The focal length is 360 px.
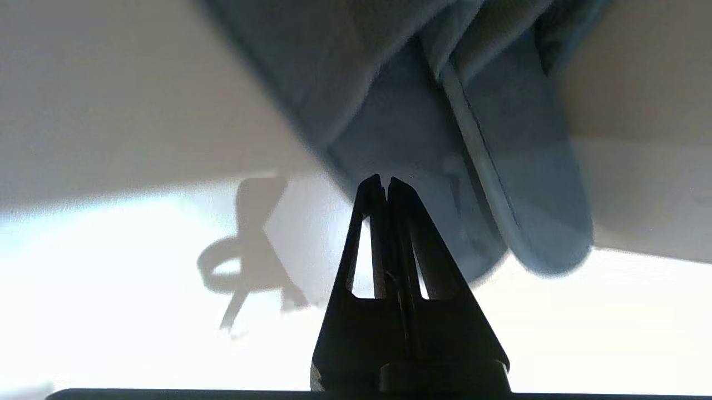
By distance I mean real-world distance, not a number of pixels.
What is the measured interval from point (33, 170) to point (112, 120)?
1.43 inches

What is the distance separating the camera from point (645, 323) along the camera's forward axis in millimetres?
404

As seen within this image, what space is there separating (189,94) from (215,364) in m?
0.18

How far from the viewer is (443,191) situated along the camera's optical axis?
0.19m

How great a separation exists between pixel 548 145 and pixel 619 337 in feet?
1.03

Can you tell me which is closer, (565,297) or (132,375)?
(132,375)

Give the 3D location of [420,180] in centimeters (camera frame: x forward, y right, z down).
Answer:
(18.7, 3.4, -1.1)

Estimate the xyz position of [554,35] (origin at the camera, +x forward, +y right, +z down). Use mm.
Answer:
(212, 119, -100)

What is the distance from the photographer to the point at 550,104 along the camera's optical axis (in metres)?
0.21

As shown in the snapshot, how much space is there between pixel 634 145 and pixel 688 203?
0.04 m

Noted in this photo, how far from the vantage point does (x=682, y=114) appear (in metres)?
0.18

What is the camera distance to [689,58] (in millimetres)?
173

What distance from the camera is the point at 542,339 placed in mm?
354

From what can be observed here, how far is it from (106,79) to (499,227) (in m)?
0.20

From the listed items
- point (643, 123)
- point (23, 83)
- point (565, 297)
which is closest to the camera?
point (23, 83)

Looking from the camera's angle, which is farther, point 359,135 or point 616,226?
point 616,226

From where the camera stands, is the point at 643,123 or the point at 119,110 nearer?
the point at 119,110

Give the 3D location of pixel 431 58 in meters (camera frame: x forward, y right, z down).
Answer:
(0.180, 0.039, -0.073)

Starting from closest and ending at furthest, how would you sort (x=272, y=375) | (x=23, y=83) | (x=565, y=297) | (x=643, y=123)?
(x=23, y=83) < (x=643, y=123) < (x=272, y=375) < (x=565, y=297)

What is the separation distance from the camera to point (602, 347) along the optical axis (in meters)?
0.38

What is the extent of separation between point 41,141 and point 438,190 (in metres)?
0.18

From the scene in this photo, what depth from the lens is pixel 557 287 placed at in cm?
35.8

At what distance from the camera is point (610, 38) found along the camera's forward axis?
0.20 m
